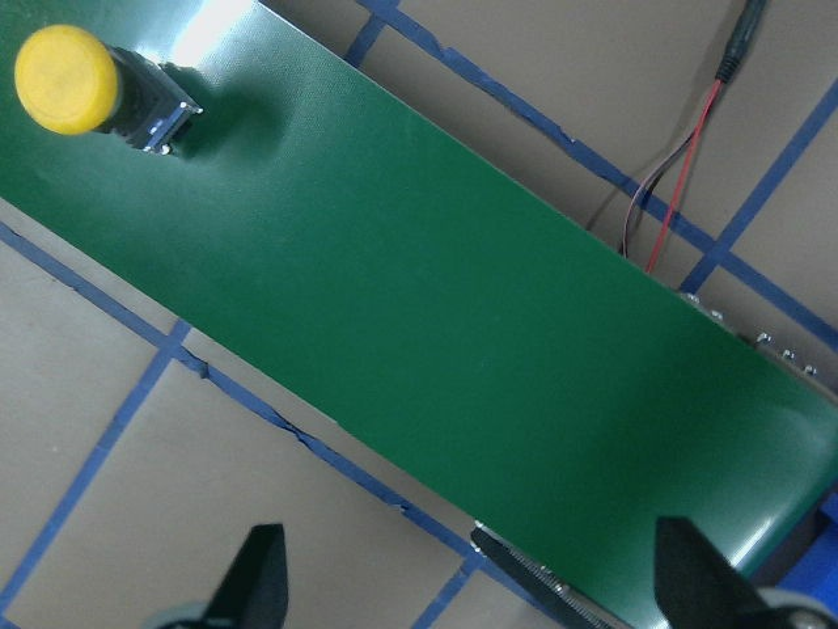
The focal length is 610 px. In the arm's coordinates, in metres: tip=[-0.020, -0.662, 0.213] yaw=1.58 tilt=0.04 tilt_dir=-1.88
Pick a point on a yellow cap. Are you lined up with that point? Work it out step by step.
Yellow cap: at (66, 68)
Spot straight below the gripper: (458, 402)
Gap right in the image ≈ -0.157 m
Gap up in the image ≈ 0.152 m
Image right, in the arm's axes = (cos(yaw), sin(yaw)) = (cos(1.58), sin(1.58)) = (-0.009, 1.000)
Image up, in the arm's axes = (-sin(yaw), cos(yaw)) = (-1.000, -0.009)
Move = gap right * image right + gap up * image up = -0.157 * (-0.009, 1.000) + 0.152 * (-1.000, -0.009) = (-0.151, -0.158) m
New position = tip + move = (-0.020, -0.662) + (-0.151, -0.158) = (-0.171, -0.820) m
Distance to move = sqrt((-0.151)^2 + (-0.158)^2) = 0.219 m
Lined up (within 0.02 m)? 0.219 >= 0.02, so no
